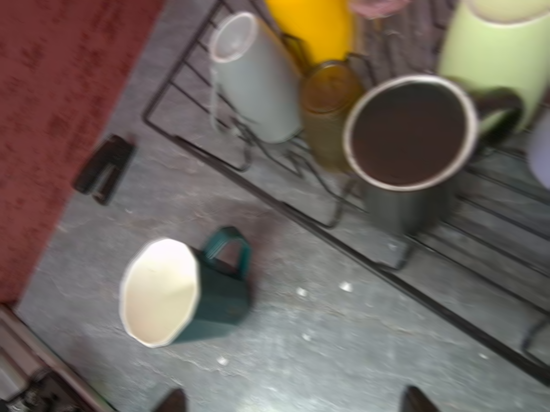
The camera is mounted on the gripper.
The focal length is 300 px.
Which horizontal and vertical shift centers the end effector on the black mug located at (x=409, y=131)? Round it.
Right: 3 inches and up: 2 inches.
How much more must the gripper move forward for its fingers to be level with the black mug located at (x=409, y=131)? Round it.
6 inches.
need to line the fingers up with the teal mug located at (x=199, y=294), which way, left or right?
Left.
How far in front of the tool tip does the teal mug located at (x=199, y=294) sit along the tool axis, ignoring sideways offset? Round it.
5 inches.
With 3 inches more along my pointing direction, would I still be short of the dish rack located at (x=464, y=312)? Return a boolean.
True
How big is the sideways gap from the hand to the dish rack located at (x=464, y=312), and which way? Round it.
Right: 6 inches.
